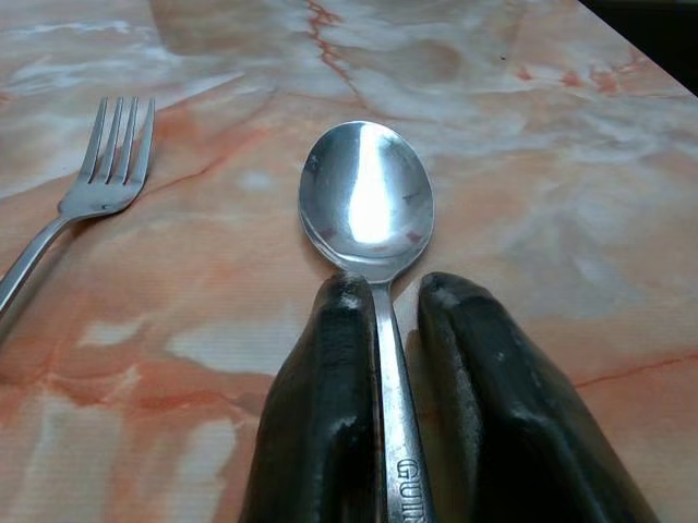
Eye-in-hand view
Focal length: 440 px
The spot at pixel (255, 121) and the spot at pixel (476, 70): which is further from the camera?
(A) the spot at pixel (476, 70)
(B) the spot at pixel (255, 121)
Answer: A
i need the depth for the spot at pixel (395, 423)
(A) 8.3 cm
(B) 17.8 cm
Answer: A
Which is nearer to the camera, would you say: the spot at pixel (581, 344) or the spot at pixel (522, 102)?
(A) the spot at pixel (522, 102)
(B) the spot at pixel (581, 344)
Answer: B
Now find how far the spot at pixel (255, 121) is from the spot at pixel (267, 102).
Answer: 1.8 cm
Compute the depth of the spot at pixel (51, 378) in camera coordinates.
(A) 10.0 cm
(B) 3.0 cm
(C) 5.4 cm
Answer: A
